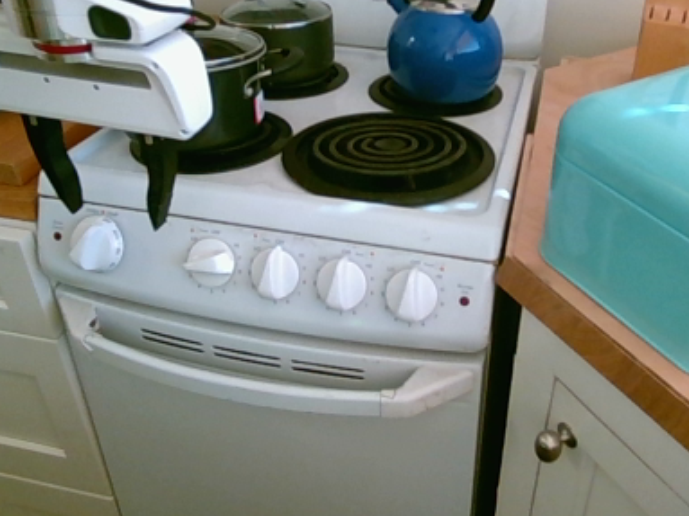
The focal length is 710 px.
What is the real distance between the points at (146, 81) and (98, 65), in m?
0.042
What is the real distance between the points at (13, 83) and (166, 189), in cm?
14.2
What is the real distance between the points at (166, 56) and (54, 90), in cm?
11.6
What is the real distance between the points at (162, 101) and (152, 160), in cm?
6.3
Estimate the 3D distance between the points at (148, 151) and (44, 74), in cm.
9.7
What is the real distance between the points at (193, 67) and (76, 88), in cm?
9.8
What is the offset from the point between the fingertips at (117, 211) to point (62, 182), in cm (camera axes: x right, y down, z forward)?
-4.3, -2.5, -1.3
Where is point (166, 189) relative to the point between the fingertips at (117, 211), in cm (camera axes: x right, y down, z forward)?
5.1, -1.9, -2.6
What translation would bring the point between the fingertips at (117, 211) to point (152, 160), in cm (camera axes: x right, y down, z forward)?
4.9, -4.2, -5.3
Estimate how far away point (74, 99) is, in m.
0.549
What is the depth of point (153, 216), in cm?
59.5
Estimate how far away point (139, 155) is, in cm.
56.7
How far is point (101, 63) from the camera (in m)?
0.528
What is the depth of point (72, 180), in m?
0.616
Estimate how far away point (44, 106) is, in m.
0.561
